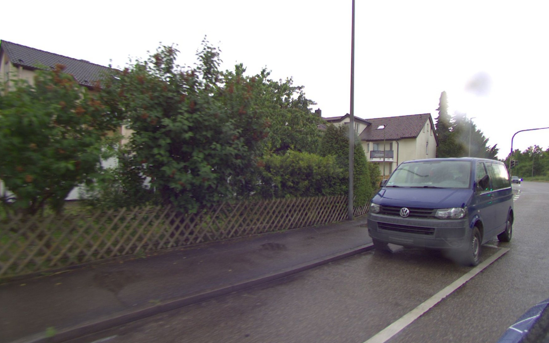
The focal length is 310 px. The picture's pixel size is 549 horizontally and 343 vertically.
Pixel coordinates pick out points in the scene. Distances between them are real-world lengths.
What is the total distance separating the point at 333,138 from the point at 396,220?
531cm

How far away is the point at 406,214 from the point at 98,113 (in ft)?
19.0

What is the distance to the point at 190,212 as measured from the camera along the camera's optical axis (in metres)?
5.67

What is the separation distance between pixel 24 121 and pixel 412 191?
6.31 metres

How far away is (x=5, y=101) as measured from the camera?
427cm

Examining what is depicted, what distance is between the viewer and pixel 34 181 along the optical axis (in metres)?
4.31

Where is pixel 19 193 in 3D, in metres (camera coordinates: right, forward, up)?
(-3.36, 4.05, -0.28)

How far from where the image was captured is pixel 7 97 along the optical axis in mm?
4642

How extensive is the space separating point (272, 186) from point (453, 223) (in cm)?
463

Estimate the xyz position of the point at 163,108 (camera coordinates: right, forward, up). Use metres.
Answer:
(-2.18, 6.07, 1.20)

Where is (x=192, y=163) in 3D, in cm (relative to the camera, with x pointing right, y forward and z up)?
(-155, 585, 14)

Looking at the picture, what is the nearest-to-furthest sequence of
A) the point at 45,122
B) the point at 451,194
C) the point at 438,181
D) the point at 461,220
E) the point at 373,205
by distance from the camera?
the point at 45,122, the point at 461,220, the point at 451,194, the point at 373,205, the point at 438,181

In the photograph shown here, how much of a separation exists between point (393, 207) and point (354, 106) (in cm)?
477

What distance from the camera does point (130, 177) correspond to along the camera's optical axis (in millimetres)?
6091

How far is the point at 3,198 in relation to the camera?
14.5 feet

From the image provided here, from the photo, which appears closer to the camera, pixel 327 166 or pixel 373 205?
pixel 373 205

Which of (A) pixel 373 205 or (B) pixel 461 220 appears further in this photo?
(A) pixel 373 205

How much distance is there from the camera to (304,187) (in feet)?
28.8

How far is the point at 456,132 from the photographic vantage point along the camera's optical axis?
4467cm

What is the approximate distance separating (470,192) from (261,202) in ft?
13.7

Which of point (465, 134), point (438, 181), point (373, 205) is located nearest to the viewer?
point (373, 205)

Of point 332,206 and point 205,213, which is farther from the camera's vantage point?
point 332,206

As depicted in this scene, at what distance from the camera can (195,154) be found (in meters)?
5.67
